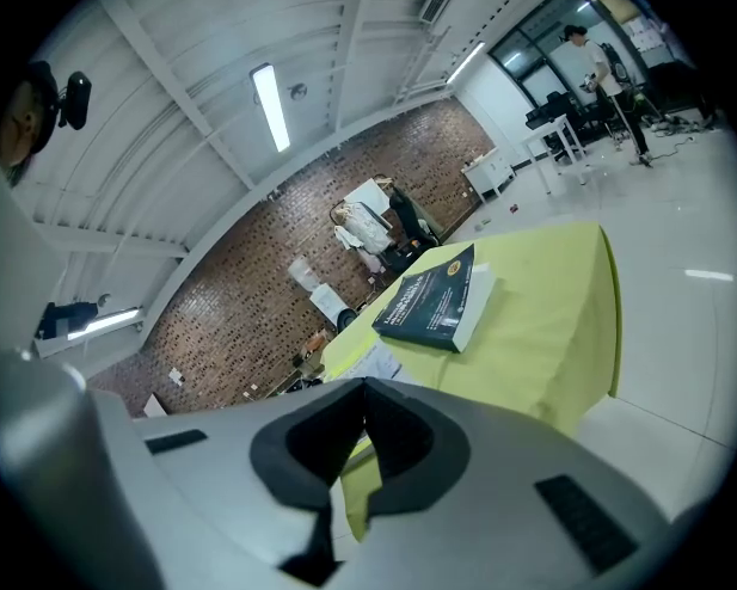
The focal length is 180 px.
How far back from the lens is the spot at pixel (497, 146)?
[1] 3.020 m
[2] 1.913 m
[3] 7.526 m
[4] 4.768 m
1
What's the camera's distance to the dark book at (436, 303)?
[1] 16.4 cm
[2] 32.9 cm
2
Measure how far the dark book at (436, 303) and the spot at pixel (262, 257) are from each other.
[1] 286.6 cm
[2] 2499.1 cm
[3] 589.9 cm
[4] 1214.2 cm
1
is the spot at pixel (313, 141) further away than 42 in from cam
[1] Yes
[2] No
1
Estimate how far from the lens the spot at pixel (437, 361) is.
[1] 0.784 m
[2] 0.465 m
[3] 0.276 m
3
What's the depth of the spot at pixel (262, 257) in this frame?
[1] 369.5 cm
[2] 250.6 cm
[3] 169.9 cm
2
